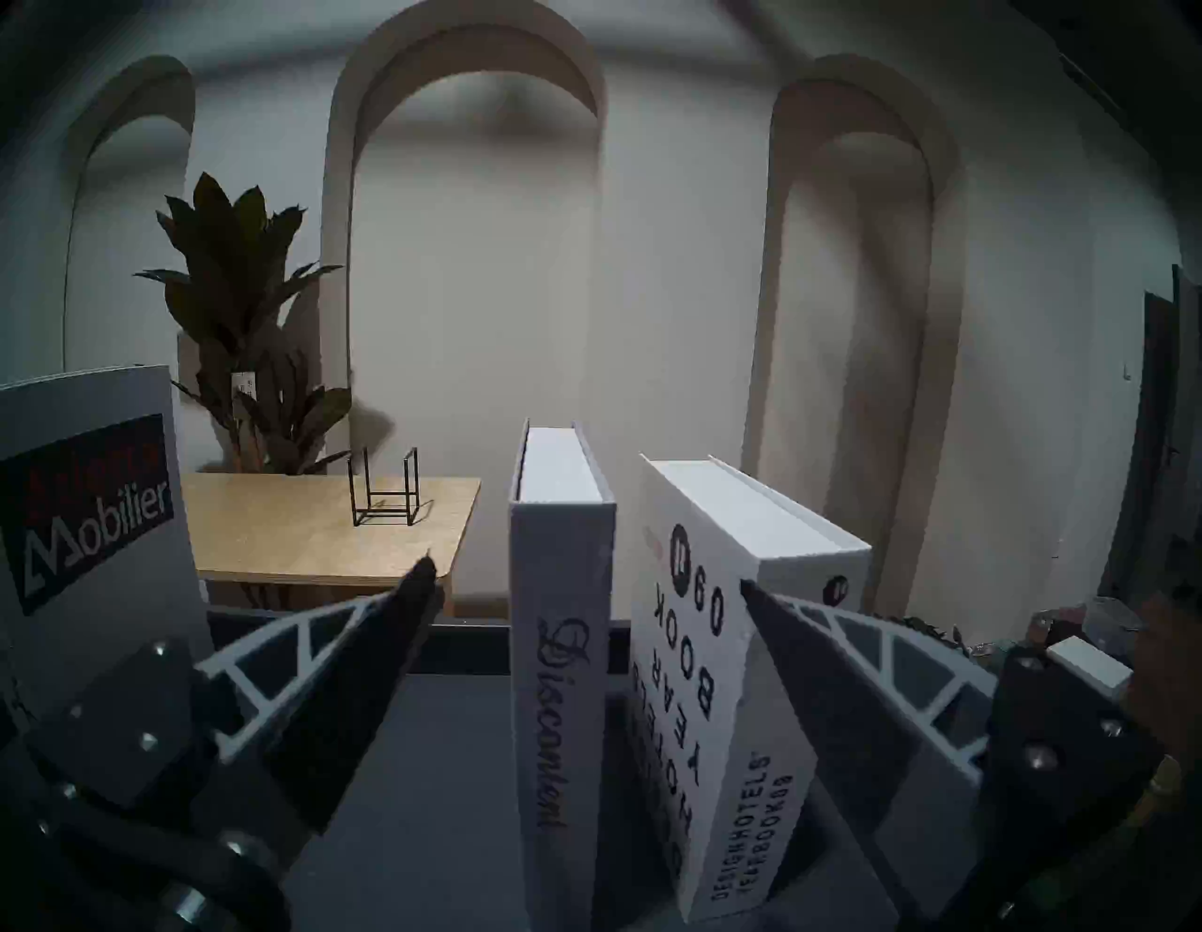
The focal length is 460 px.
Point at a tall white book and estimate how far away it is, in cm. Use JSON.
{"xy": [561, 503], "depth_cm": 12.6}
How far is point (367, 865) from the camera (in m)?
0.220
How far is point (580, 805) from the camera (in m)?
0.151
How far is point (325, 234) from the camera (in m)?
1.220
